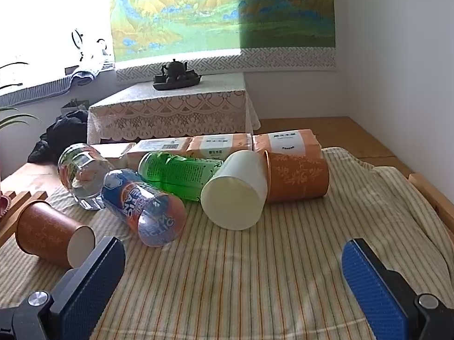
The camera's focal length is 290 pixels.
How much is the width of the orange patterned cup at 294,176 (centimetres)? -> 5.9
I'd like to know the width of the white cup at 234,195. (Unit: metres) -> 0.069
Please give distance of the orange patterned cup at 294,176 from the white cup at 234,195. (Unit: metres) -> 0.088
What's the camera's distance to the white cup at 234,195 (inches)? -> 13.0
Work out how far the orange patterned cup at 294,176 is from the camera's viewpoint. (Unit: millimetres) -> 368
